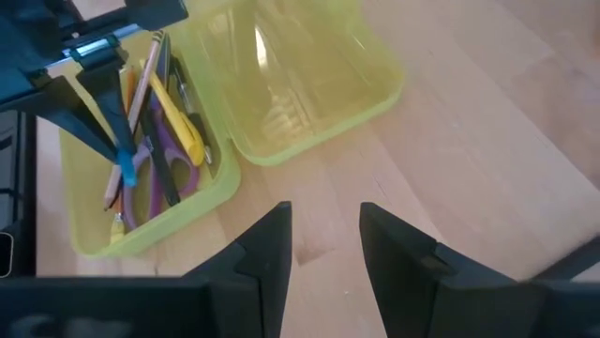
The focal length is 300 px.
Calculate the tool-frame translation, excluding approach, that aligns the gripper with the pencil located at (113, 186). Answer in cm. 17.1 cm left; 5.1 cm down
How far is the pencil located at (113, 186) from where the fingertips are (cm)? 22.9 cm
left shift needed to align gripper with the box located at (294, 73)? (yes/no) yes
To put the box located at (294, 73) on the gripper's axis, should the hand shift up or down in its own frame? up
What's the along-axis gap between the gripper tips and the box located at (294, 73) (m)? 0.194 m
